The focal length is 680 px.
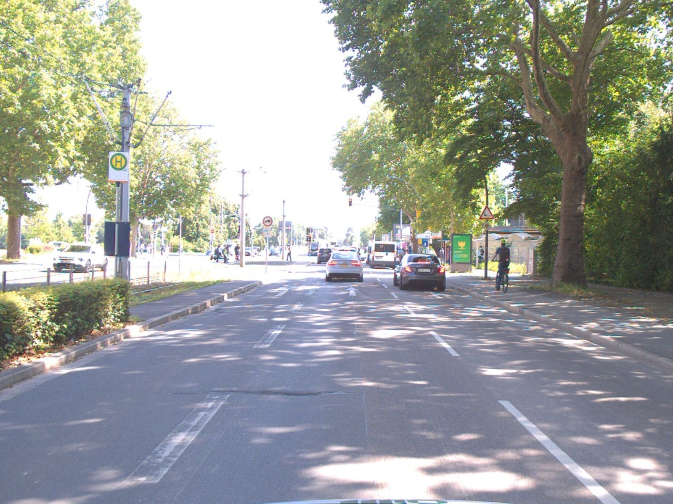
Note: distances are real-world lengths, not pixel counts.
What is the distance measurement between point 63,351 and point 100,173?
1563 inches

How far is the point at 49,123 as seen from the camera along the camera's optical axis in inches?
1575

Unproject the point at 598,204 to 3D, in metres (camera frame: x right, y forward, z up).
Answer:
(10.70, 27.45, 1.86)

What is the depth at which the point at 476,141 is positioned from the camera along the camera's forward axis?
126 ft

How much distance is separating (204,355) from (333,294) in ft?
46.5

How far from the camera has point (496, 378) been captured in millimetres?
8465

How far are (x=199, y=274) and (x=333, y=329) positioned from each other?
79.9 ft

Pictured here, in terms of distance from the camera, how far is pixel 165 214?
74.9 m

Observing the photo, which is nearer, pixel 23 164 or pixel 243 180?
pixel 23 164

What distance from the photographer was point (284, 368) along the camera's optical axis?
891cm

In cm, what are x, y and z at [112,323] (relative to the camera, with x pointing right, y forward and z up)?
(-416, 1281, -128)

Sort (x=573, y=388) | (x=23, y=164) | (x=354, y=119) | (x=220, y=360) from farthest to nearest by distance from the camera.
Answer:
(x=354, y=119) → (x=23, y=164) → (x=220, y=360) → (x=573, y=388)

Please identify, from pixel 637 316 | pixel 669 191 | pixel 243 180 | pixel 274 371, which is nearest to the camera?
pixel 274 371

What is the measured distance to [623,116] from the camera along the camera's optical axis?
103 ft

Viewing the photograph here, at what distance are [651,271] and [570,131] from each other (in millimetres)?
5854

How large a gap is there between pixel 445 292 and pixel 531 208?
10967 mm

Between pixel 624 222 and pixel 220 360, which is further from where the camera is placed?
pixel 624 222

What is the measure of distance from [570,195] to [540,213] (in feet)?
45.8

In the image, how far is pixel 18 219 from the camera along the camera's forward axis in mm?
49016

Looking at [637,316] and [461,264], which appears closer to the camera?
[637,316]

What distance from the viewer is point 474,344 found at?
1176 centimetres

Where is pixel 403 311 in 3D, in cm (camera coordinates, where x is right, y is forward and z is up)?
(173, 1752, -146)

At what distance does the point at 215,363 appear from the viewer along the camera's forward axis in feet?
30.5
